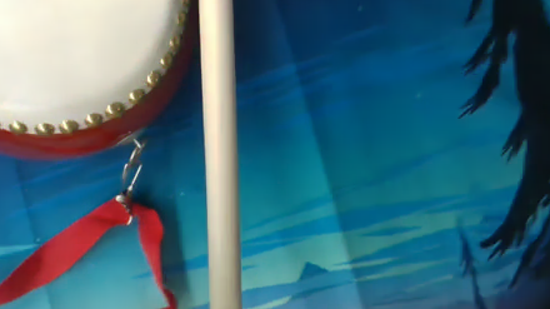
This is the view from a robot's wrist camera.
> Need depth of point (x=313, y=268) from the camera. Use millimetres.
That's 429 millimetres.
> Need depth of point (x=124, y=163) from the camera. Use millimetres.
That's 395 millimetres.
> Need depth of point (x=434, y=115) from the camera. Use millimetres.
That's 471 millimetres.
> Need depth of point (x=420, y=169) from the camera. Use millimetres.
That's 462 millimetres.
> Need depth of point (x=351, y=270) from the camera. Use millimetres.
That's 437 millimetres.
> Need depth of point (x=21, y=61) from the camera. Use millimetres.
That's 278 millimetres.
